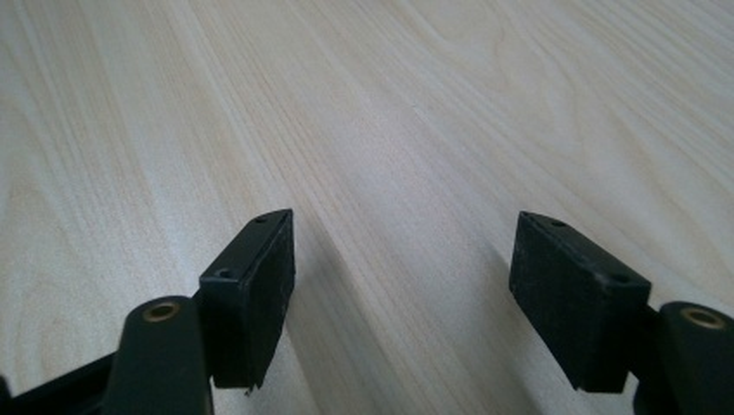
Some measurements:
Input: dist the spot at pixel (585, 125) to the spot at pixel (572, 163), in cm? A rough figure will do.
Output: roughly 2 cm
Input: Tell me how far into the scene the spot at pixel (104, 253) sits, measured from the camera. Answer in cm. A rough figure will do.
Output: roughly 11 cm
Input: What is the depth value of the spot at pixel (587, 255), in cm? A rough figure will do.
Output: roughly 7 cm
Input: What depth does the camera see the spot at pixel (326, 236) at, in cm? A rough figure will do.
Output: roughly 12 cm
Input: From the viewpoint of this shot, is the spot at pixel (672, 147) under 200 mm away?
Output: yes
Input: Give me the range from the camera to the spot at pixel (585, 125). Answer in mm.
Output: roughly 132 mm
